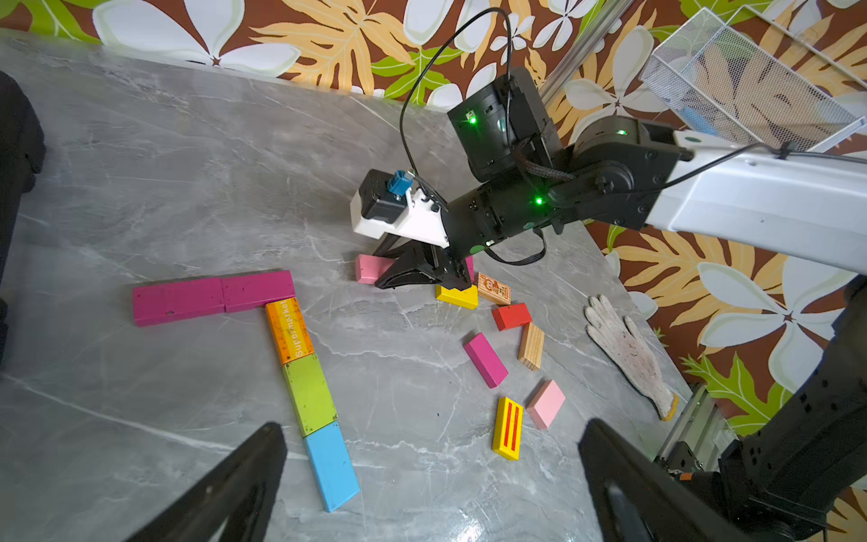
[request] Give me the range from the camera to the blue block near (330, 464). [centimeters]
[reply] 25.8 centimeters
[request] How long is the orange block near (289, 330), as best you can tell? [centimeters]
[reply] 5.7 centimeters
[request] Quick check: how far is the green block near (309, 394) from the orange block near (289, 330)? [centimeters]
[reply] 6.0 centimeters
